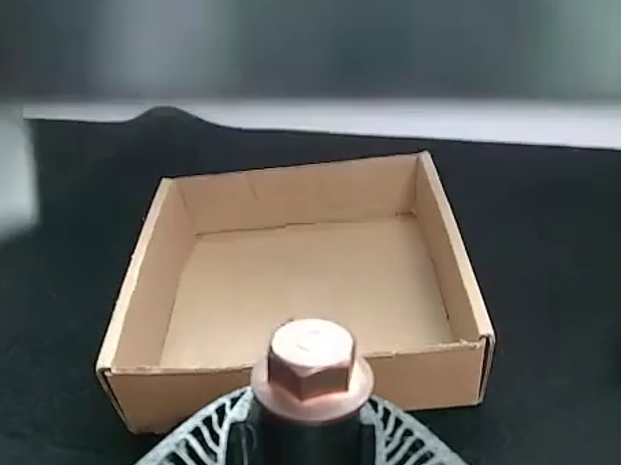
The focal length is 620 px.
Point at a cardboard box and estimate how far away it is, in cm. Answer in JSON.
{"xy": [352, 242], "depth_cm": 36.1}
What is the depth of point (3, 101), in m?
0.533
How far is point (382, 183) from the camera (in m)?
0.368
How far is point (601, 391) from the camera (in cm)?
26.6
